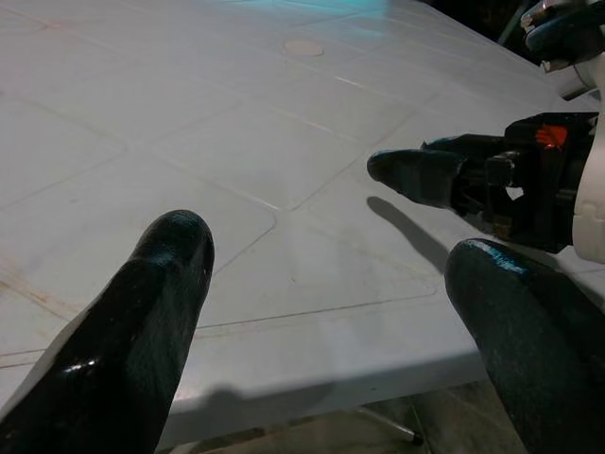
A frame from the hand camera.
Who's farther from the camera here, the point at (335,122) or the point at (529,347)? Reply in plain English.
The point at (335,122) is deeper.
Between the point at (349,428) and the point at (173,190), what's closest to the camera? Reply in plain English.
Pretty sure it's the point at (173,190).
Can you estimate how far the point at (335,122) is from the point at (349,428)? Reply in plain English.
approx 758 mm
